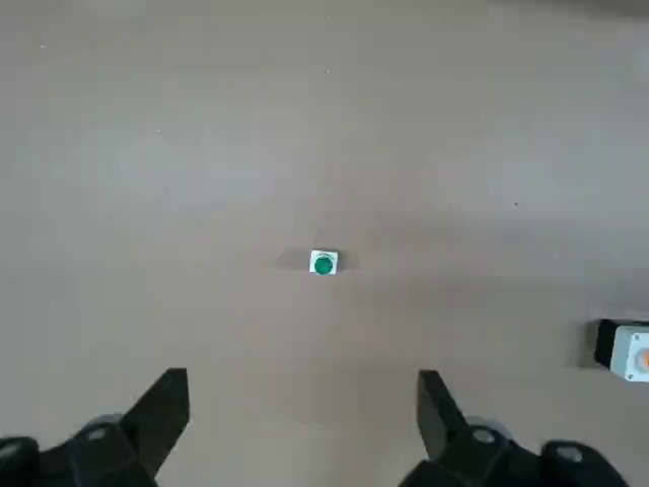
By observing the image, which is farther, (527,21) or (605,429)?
(605,429)

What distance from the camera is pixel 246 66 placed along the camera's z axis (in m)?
0.560

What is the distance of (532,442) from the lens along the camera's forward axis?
62.9 cm

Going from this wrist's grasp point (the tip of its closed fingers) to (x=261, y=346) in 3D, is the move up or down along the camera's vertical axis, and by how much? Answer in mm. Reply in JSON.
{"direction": "down", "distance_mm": 100}

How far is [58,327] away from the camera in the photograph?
0.607 m

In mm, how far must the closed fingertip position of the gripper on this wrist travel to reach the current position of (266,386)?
498

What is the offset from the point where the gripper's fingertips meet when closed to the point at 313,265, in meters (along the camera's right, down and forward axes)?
(-0.009, -0.029, 0.379)

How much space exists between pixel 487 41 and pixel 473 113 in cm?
10.1

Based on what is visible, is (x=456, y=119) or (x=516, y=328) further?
(x=516, y=328)

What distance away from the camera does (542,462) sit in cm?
9.3

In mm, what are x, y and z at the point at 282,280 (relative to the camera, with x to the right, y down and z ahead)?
(-66, 48, 599)

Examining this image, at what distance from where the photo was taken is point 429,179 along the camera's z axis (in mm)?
580

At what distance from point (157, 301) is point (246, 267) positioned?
149 mm

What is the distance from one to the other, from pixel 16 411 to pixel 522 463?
785 millimetres

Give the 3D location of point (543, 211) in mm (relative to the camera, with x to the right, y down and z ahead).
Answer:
(324, -56, 585)

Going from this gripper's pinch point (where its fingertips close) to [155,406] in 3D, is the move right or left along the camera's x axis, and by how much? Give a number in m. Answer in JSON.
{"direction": "left", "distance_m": 0.043}

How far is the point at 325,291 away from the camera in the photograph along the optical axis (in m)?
0.601

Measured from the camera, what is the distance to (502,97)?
565 mm

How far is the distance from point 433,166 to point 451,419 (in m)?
0.515

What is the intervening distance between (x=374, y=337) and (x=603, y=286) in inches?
14.20

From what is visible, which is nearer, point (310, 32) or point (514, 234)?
point (310, 32)

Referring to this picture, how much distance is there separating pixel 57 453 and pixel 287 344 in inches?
20.48

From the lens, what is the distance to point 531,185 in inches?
22.86

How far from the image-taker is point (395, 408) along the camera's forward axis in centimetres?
62.2

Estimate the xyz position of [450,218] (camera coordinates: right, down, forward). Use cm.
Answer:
(18.6, -4.6, 58.7)
